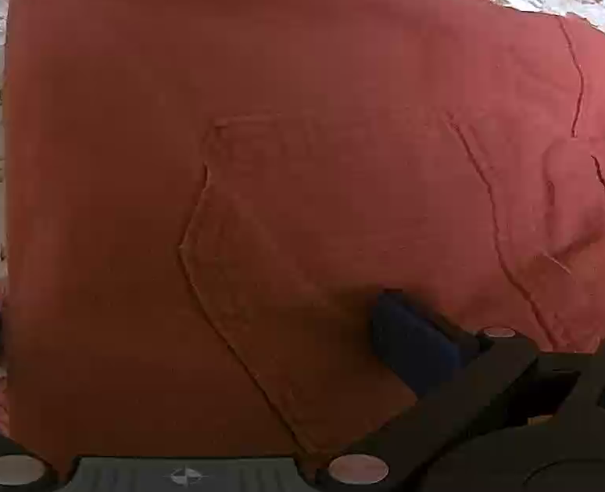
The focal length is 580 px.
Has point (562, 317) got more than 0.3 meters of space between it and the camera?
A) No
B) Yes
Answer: A
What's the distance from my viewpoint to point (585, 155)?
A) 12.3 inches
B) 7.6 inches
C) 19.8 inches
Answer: B
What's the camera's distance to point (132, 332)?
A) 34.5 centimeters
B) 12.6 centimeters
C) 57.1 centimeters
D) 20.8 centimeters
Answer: B
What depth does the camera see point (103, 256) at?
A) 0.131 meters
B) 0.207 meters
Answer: A
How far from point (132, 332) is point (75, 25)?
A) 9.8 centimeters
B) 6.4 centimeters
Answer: A
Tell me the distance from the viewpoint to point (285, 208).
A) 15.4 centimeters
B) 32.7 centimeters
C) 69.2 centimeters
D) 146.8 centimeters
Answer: A
